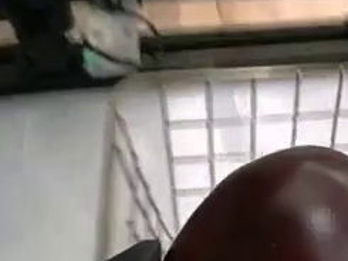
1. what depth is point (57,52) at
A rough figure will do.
Approximately 19 inches
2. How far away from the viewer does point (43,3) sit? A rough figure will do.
Approximately 17 inches
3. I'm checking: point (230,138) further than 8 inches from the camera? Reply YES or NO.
YES
